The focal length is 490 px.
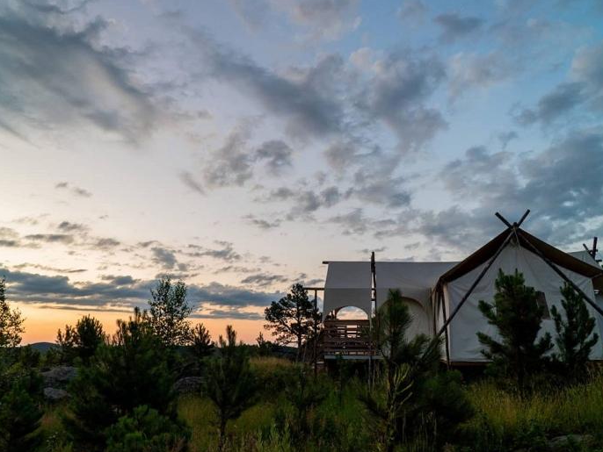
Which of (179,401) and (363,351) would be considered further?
(363,351)

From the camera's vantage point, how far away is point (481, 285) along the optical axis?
17.9 metres

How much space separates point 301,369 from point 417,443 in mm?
4678

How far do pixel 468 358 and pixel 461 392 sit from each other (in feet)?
37.1

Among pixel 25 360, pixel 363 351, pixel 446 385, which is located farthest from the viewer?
pixel 25 360

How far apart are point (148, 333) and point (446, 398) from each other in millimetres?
5769

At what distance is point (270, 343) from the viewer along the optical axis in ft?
97.8

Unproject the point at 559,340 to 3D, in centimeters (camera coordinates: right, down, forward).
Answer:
(599, 268, 1138)

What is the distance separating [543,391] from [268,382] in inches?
390

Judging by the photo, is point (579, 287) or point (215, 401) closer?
point (215, 401)

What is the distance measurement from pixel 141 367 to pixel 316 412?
3505 mm

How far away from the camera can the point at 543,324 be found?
1698cm

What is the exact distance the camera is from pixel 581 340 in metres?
11.2

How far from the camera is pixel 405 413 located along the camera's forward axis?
6182 mm

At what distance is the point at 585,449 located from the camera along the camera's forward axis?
7.79 metres

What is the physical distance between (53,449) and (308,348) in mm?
15144

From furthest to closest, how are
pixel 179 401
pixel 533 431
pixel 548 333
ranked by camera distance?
pixel 179 401 → pixel 548 333 → pixel 533 431

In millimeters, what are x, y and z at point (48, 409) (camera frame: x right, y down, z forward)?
(-8868, 6453, 16863)

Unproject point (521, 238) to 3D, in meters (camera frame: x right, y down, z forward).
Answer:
(7.50, 0.43, 16.69)

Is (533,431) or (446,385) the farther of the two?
(533,431)

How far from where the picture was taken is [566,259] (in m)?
18.0

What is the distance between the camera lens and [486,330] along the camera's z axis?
17.5m

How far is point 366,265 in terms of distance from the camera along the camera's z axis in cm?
2326
